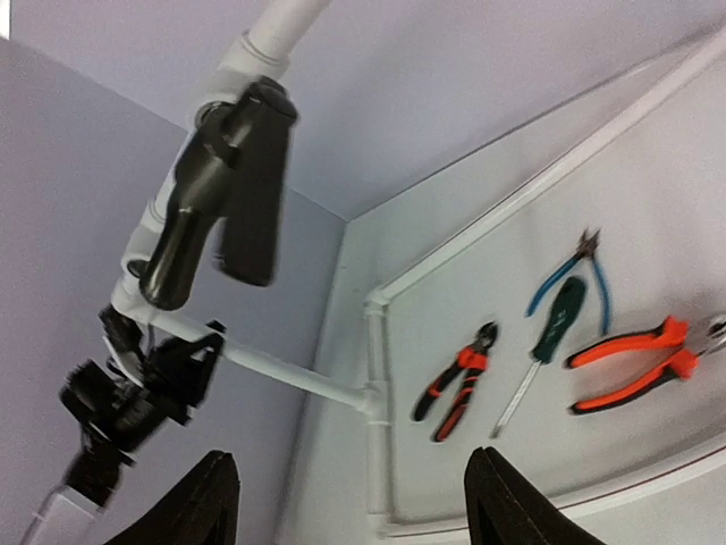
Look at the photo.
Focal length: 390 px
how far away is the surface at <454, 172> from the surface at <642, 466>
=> 54.3 centimetres
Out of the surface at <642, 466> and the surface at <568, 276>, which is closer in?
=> The surface at <642, 466>
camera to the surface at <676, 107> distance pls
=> 33.3 centimetres
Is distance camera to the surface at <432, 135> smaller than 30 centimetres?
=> No
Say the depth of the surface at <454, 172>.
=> 65.8 centimetres
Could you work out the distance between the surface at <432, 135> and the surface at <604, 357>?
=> 47.0 centimetres
